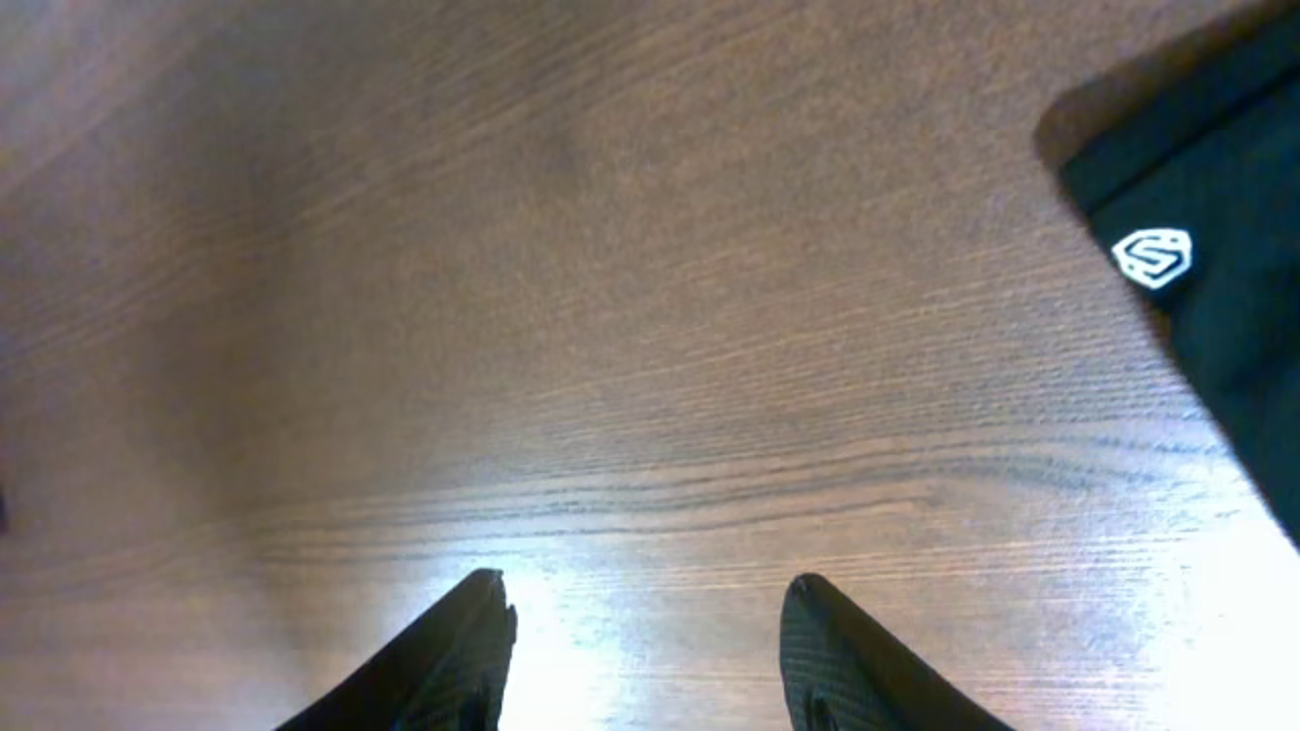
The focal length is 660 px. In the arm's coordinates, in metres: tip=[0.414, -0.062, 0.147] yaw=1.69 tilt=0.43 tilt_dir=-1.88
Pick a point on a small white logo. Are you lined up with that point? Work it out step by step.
Small white logo: pixel (1152, 252)
Where the gripper would land: (816, 361)
Offset right in the picture ≈ 0.090 m
Offset up in the picture ≈ 0.043 m
Picture right, in the arm's axes = (cos(yaw), sin(yaw)) = (cos(1.69), sin(1.69)) = (-0.119, 0.993)
Picture up, in the arm's axes = (-sin(yaw), cos(yaw)) = (-0.993, -0.119)
Move = offset right × picture right + offset up × picture up = 0.090 × (-0.119, 0.993) + 0.043 × (-0.993, -0.119) = (-0.053, 0.084) m
Target = tip + move = (0.414, -0.062) + (-0.053, 0.084) = (0.361, 0.022) m
Length of the move = √((-0.053)² + 0.084²) = 0.099 m
Lined up (within 0.02 m)? 0.099 ≥ 0.02, so no
